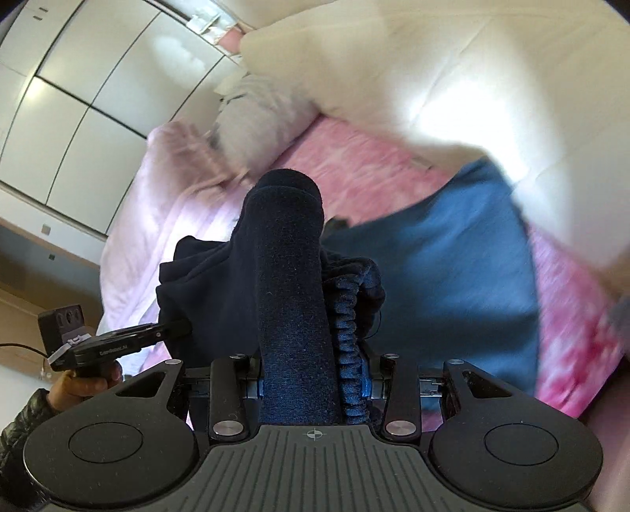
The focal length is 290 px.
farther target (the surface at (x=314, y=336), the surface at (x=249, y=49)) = surface at (x=249, y=49)
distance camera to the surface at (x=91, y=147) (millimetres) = 1519
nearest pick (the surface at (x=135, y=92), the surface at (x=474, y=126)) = surface at (x=474, y=126)
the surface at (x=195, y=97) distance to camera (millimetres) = 1657
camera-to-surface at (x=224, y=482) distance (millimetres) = 40
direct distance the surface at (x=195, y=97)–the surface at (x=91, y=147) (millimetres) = 840
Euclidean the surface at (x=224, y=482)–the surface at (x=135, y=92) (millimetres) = 2228
